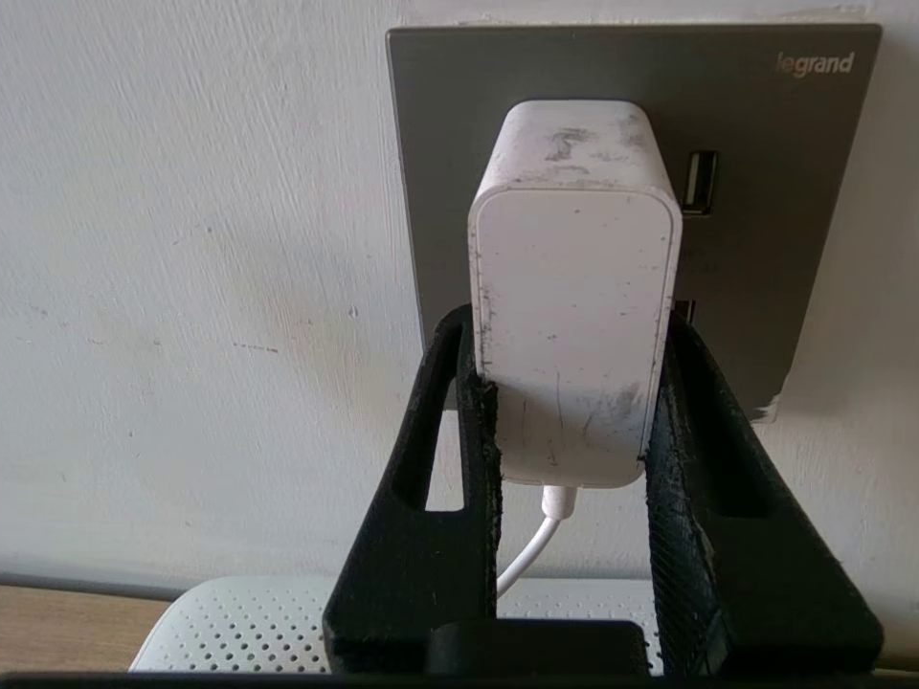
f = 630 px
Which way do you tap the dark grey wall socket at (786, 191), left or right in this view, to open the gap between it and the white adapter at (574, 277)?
Right
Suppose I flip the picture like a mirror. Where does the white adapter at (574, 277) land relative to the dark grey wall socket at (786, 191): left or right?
Right
